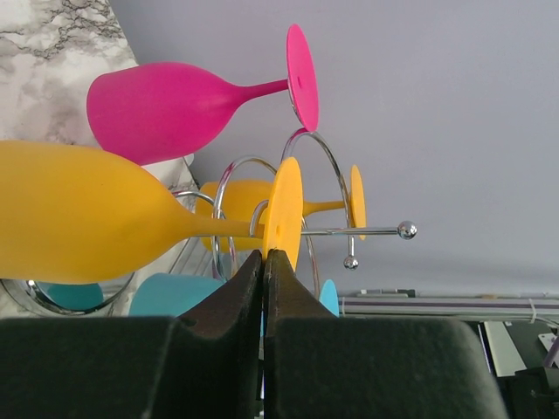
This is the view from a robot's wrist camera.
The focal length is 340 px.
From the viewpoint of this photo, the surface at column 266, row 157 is 54.3cm away.
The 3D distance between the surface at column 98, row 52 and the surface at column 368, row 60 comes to 31.1cm.
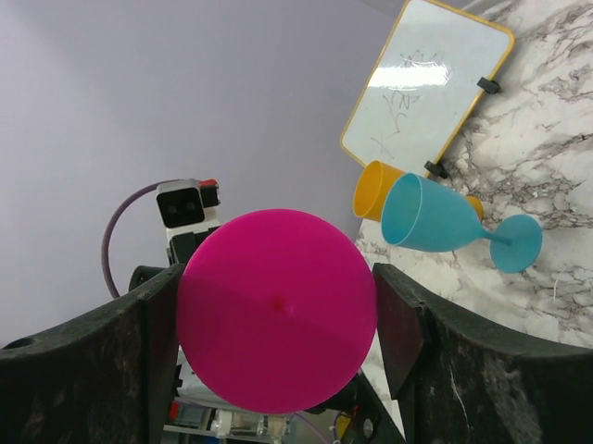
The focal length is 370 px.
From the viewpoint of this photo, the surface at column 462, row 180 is 57.5cm away.
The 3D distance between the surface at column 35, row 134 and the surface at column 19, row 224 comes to 20.1cm.
